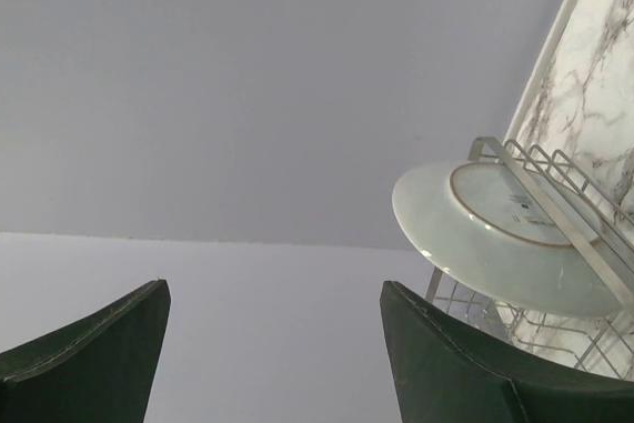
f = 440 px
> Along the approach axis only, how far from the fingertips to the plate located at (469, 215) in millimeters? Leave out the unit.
153
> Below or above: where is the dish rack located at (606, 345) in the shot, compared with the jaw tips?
Below.
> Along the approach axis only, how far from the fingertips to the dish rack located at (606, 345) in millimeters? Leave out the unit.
108
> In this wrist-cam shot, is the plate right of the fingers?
Yes.
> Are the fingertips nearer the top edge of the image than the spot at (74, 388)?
Yes.
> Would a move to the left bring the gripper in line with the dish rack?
No.
